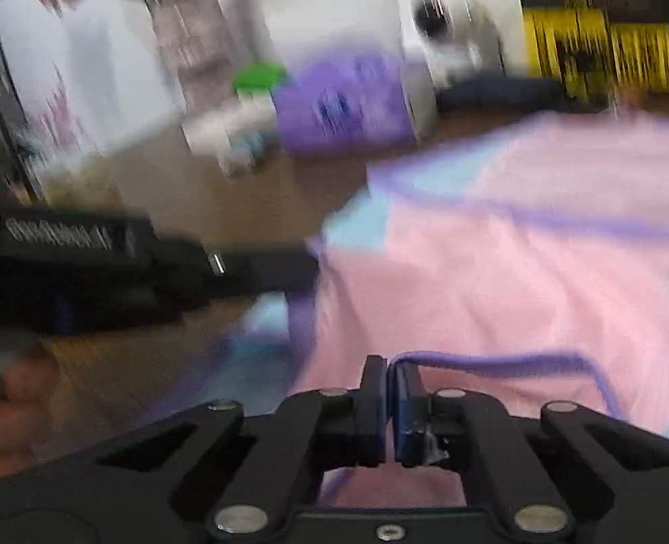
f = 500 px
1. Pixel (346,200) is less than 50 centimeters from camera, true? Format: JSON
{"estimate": true}
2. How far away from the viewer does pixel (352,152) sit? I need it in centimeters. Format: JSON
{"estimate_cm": 48.0}
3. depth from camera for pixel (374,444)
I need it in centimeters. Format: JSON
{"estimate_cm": 9.6}
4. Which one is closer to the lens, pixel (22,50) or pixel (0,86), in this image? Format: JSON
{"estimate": "pixel (22,50)"}
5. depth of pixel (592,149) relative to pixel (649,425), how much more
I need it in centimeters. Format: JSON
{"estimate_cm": 18.8}
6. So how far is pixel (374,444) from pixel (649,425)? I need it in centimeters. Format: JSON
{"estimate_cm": 11.8}
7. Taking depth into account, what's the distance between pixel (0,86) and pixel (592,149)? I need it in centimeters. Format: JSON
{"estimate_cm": 328.6}
